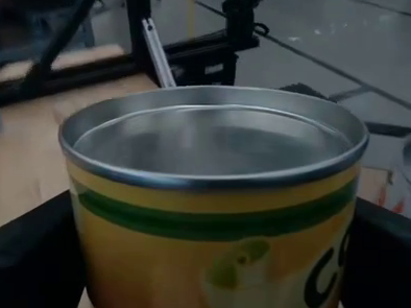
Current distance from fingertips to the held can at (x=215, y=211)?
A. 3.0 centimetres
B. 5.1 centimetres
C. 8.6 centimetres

B.

